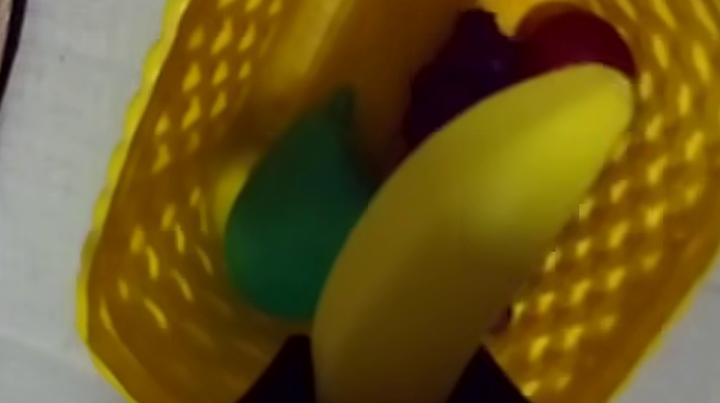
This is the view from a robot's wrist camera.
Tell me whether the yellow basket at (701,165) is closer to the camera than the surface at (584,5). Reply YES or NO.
YES
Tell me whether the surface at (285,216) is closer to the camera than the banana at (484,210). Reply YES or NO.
NO
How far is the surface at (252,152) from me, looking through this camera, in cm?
23.2 cm
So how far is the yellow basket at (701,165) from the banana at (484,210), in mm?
138 mm
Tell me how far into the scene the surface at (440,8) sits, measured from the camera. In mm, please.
224 mm
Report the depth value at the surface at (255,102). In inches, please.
8.8 in
